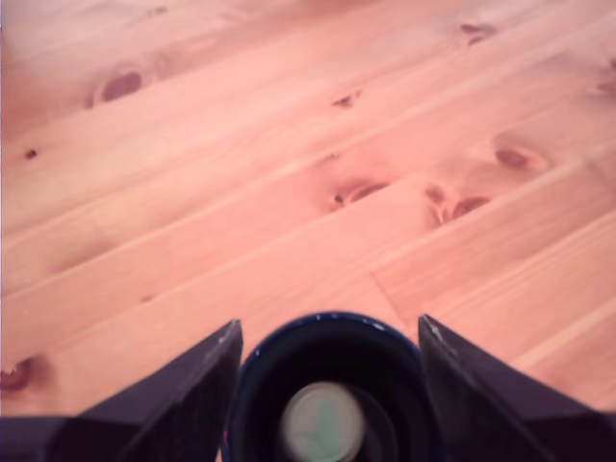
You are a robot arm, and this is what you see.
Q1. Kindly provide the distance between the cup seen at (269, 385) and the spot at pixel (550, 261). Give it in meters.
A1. 0.207 metres

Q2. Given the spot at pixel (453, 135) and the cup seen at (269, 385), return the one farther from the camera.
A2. The spot at pixel (453, 135)

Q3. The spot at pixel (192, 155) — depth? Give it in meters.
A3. 0.342 metres

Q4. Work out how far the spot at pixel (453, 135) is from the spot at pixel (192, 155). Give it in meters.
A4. 0.205 metres

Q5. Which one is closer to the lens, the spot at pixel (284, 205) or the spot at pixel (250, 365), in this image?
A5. The spot at pixel (250, 365)

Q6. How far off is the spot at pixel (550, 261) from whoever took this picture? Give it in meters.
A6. 0.286 metres

